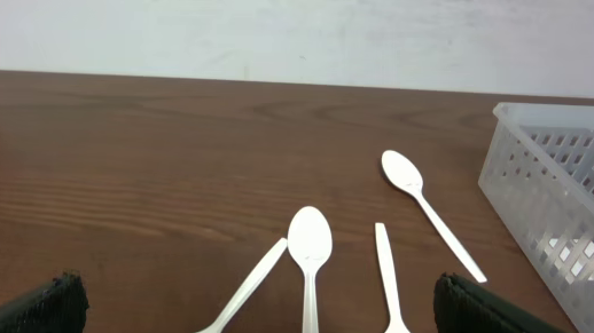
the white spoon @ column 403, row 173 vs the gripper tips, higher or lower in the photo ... Higher.
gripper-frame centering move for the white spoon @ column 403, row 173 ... Right 15.6 cm, then down 11.1 cm.
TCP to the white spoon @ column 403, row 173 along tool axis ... 27.9 cm.
